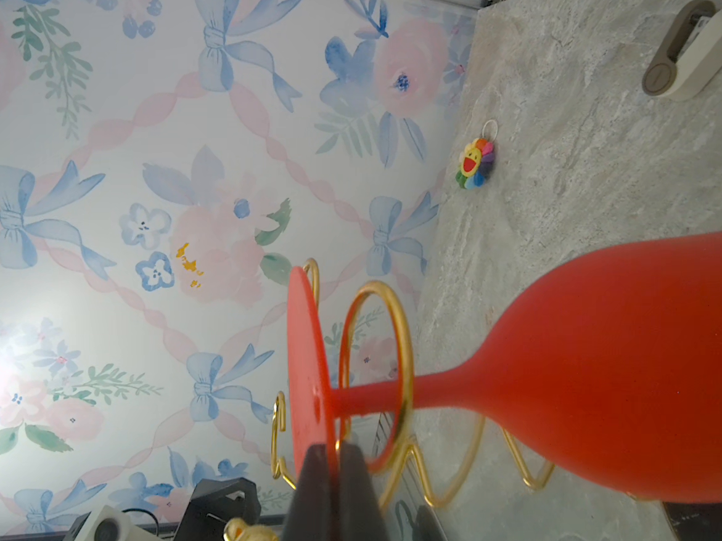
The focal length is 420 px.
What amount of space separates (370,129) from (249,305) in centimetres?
35.3

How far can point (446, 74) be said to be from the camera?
27.00 inches

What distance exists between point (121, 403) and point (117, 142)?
0.421m

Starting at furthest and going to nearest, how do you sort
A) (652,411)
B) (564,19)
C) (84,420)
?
(84,420) → (564,19) → (652,411)

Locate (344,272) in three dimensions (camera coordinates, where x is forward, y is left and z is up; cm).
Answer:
(75.6, 3.3, -0.1)

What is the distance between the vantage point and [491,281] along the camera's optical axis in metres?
0.568

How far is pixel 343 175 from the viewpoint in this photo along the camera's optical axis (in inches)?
27.35

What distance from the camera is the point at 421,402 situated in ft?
0.408

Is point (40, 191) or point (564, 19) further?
point (40, 191)

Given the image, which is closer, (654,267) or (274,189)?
(654,267)

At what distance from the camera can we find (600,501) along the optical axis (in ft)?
1.335

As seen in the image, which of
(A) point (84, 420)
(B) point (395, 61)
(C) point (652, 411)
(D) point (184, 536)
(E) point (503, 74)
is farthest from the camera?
(A) point (84, 420)

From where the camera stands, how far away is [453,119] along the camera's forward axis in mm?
720

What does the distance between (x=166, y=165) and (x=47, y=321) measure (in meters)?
0.296

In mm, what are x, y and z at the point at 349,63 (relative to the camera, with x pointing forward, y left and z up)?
(637, 21, 311)

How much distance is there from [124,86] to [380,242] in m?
0.468

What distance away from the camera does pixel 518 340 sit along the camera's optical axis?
12.8 centimetres

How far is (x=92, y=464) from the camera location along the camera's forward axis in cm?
74.8

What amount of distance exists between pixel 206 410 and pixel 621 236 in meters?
0.701

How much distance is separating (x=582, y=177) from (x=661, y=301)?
352 millimetres

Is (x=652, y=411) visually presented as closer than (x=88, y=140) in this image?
Yes

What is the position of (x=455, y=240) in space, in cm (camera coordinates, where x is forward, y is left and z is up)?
(65.5, -14.3, 4.6)

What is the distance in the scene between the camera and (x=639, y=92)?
37.4 centimetres
